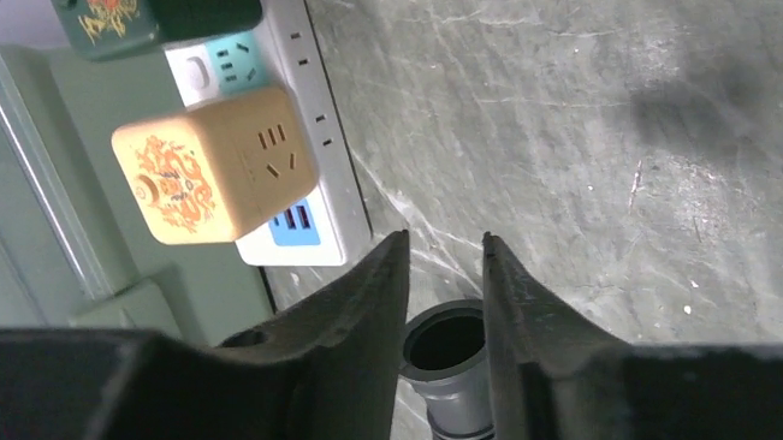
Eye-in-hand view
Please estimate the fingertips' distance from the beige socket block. 11.5 cm
